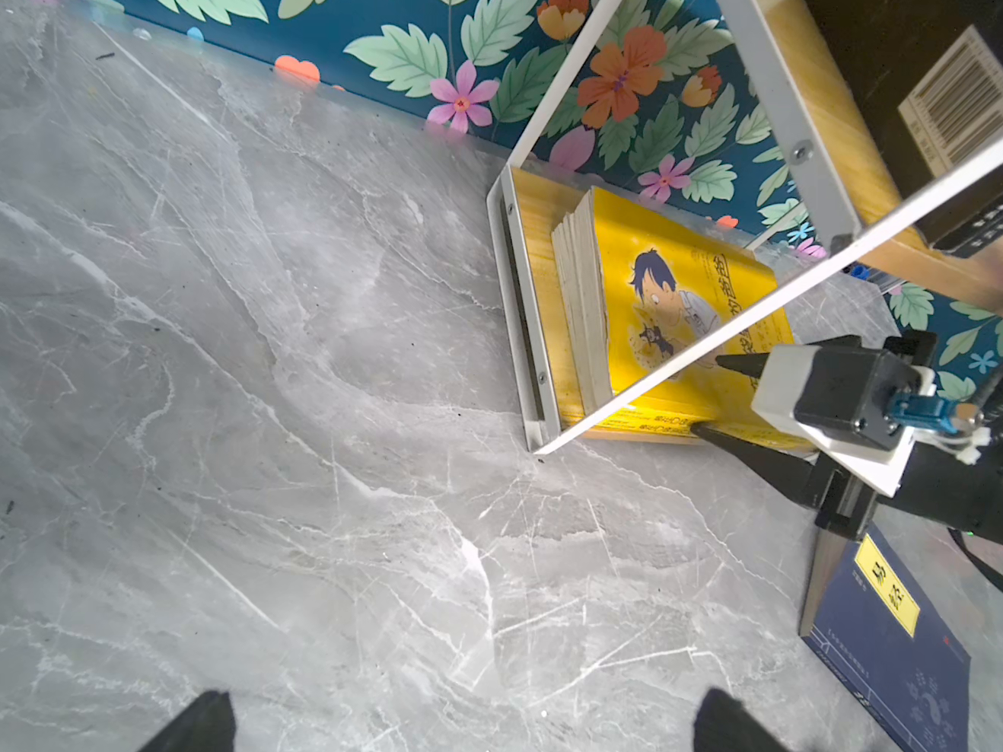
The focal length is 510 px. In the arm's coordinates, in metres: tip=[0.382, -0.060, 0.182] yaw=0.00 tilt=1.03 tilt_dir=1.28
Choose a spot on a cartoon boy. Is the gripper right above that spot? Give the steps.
Cartoon boy: pixel (673, 304)
Spot straight below the gripper: (297, 728)
Gap right in the image ≈ 0.204 m
Gap up in the image ≈ 0.240 m
Image right, in the arm's axes = (cos(yaw), sin(yaw)) = (cos(0.00), sin(0.00)) = (1.000, 0.000)
Image up, in the arm's axes = (-sin(yaw), cos(yaw)) = (0.000, 1.000)
Move = gap right · image right + gap up · image up = 0.204 · (1.000, 0.000) + 0.240 · (0.000, 1.000) = (0.204, 0.240) m
Goal = tip + move = (0.382, -0.060) + (0.204, 0.240) = (0.586, 0.180) m
Distance to move = √(0.204² + 0.240²) = 0.315 m
Lined up (within 0.02 m)? 0.315 ≥ 0.02, so no
